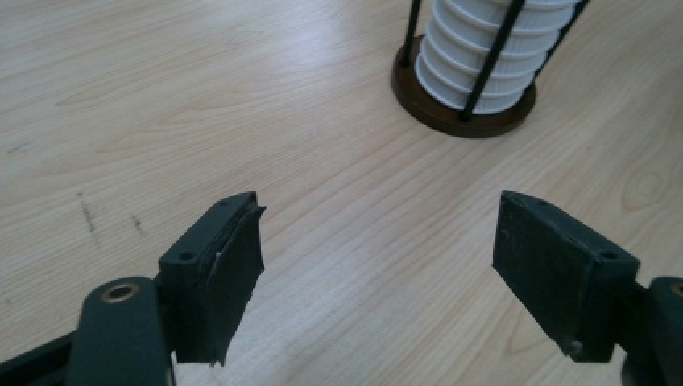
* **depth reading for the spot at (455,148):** 9.2 inches
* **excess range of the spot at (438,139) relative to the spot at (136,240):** 2.0 inches
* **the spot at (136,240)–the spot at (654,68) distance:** 16.4 inches
